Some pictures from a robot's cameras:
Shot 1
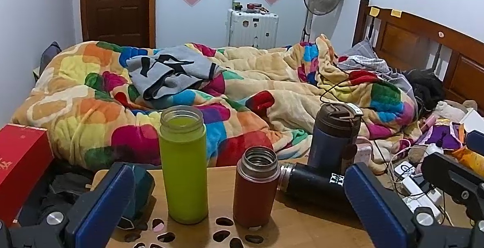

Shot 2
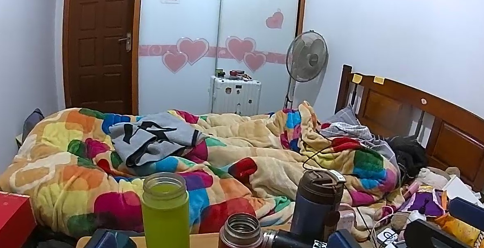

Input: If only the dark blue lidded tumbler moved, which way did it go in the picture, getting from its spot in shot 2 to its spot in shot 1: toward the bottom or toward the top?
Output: toward the top
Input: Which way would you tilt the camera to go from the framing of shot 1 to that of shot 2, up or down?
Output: up
